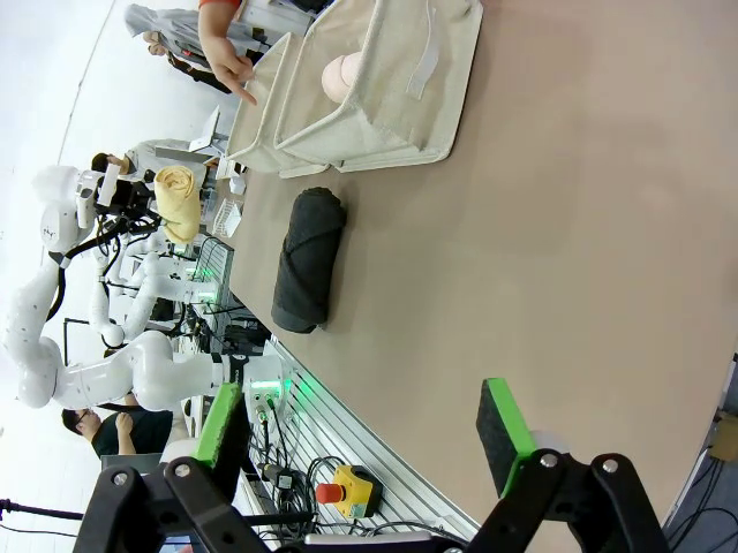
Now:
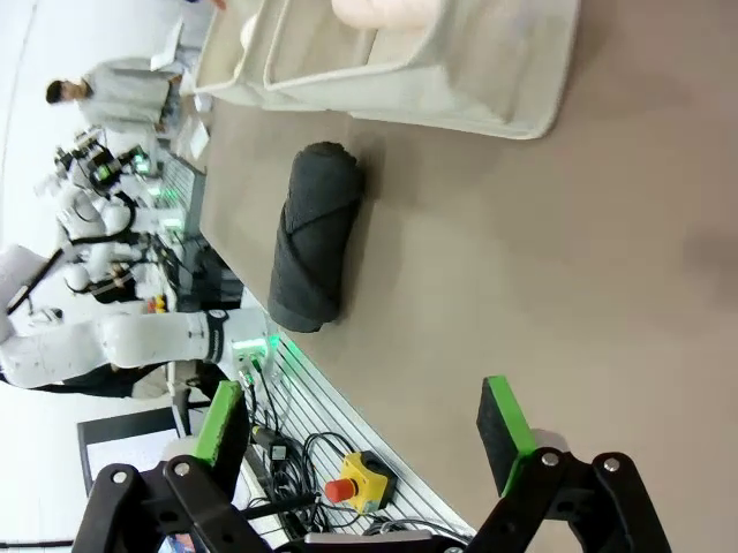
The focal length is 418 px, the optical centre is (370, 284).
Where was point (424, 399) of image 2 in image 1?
[382, 367]
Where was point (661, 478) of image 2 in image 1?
[549, 381]
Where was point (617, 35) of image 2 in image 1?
[495, 76]
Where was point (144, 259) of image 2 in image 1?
[178, 332]
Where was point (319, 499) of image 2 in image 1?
[316, 518]
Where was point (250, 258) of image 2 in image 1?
[267, 298]
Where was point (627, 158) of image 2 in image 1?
[499, 155]
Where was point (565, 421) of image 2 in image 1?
[473, 352]
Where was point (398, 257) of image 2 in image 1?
[366, 265]
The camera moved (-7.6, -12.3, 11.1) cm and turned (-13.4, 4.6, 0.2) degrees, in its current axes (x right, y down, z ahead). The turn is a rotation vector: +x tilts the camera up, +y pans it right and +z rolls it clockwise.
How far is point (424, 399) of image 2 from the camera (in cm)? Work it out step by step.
Same point in image 1: (382, 367)
Lens distortion: small
With the camera's turn undone = (382, 367) rotated by (13.4, -4.6, -0.2) degrees = (348, 268)
Parallax in y = 268 - 399 = -131 px
Pixels from centre = 268 - 284 = -16 px
Depth = (focal length × move down - pixels from centre × move ahead) / parallax = (418 × (-12.3) - (-16) × 11.1) / (-131) = (-5141.4 - (-177.6)) / (-131) = -4963.8 / (-131) = 37.9 cm
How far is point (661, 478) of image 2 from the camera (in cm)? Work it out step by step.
Same point in image 1: (549, 381)
Lens distortion: too large to triangulate
Depth by eye ≈ 20.2 cm
